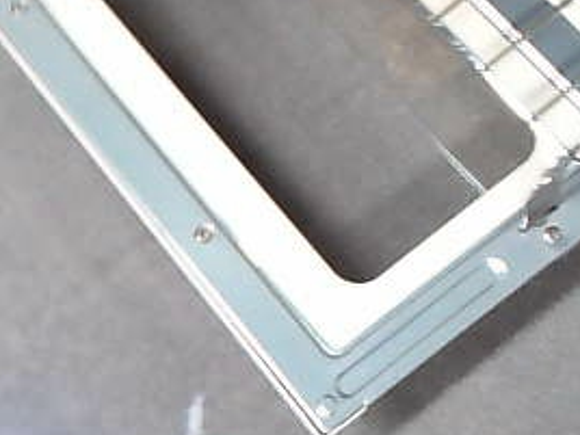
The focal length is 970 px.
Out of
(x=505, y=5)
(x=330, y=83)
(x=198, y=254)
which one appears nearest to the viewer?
(x=198, y=254)

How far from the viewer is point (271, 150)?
0.409 meters

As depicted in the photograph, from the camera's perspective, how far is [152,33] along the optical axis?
1.401 feet

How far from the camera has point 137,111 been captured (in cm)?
37.4

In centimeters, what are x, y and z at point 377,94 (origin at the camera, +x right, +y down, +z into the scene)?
(3.6, -5.1, 41.4)

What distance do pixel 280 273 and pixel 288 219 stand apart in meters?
0.021

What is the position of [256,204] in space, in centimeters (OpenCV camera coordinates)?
(-1.2, -0.5, 36.4)

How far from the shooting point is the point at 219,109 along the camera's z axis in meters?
0.415

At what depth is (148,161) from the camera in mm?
366

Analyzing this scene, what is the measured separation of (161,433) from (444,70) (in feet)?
0.618

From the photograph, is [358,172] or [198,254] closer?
[198,254]

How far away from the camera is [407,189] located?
0.401m

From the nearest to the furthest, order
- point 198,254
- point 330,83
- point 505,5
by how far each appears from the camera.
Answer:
point 198,254 < point 505,5 < point 330,83

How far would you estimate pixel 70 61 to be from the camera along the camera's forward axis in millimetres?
379

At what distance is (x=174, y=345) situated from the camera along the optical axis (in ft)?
1.269

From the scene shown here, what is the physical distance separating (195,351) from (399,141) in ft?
0.391

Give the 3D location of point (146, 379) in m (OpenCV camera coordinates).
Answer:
(-0.057, 0.065, 0.383)

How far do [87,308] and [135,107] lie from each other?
8.5 centimetres

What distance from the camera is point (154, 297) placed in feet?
1.289

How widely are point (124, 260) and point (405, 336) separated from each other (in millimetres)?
124

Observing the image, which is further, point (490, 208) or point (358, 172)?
point (358, 172)

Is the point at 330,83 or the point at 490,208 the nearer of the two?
the point at 490,208

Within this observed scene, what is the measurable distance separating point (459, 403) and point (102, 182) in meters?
0.170
